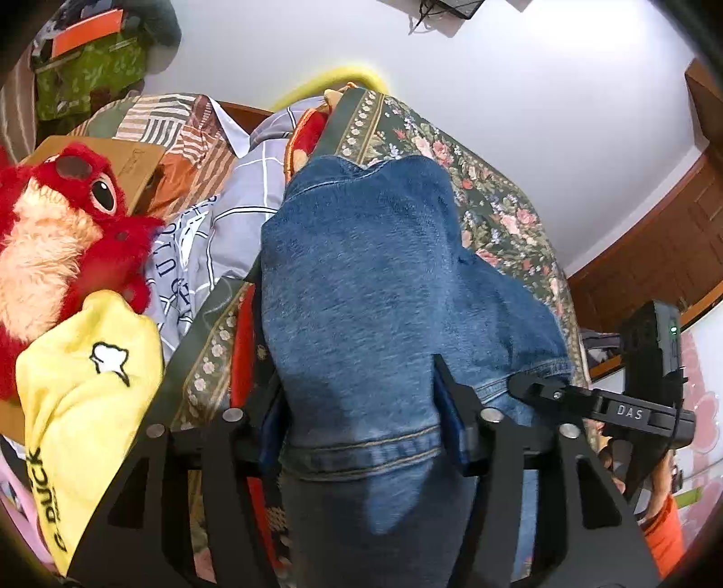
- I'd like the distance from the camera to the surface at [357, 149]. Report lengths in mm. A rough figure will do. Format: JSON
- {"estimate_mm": 317}
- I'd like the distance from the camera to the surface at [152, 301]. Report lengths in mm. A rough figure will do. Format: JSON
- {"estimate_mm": 235}
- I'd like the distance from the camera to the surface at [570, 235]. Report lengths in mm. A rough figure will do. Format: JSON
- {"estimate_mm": 1616}
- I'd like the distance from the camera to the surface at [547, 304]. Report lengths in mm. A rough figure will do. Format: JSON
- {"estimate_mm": 443}
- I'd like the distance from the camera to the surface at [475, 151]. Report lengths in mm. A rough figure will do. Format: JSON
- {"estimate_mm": 1182}
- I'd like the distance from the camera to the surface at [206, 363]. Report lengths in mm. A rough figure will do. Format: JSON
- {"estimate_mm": 211}
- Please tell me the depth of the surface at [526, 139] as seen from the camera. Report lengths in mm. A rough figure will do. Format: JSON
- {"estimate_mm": 1071}
